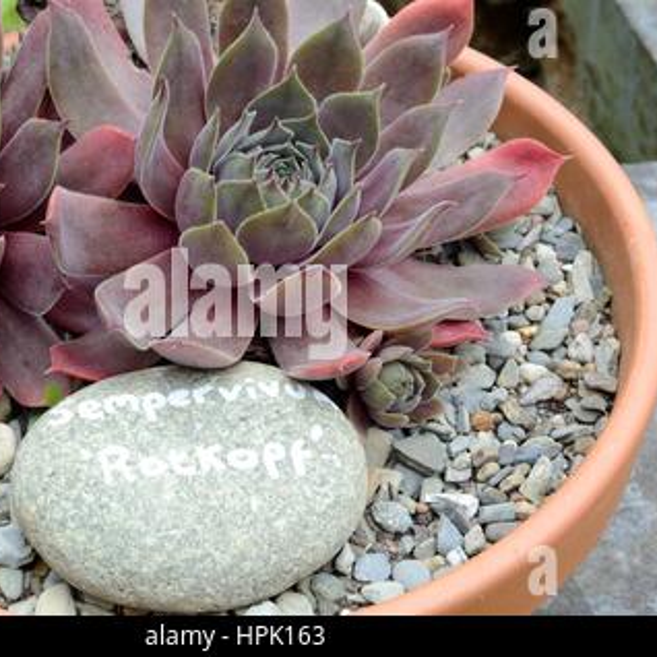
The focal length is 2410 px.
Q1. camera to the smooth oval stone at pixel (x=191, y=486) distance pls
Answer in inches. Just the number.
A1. 25.8

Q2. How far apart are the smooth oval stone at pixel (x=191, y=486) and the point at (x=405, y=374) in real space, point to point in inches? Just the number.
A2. 3.1

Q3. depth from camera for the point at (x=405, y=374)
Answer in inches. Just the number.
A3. 27.4

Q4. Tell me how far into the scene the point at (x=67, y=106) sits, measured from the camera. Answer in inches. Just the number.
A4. 28.1

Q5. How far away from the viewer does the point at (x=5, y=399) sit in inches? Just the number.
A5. 28.3

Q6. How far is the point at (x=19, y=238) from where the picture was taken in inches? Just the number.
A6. 28.1

